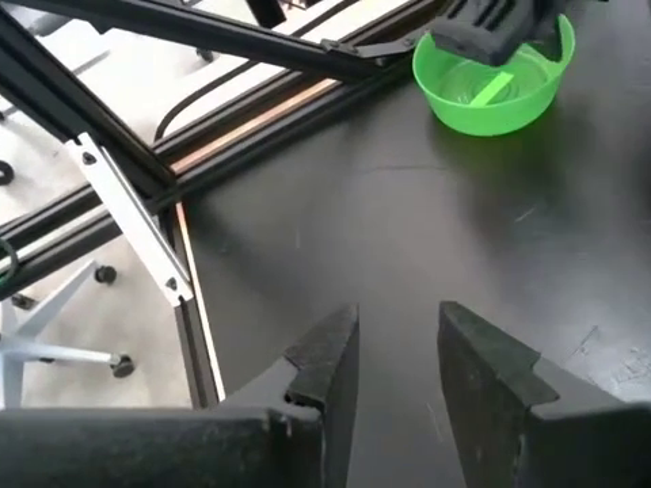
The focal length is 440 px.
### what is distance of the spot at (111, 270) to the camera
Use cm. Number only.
155.5

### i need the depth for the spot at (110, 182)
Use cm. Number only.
35.7

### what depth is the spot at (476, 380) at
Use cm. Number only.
7.5

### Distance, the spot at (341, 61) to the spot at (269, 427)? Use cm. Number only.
42.1

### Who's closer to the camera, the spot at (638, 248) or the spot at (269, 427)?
spot at (269, 427)

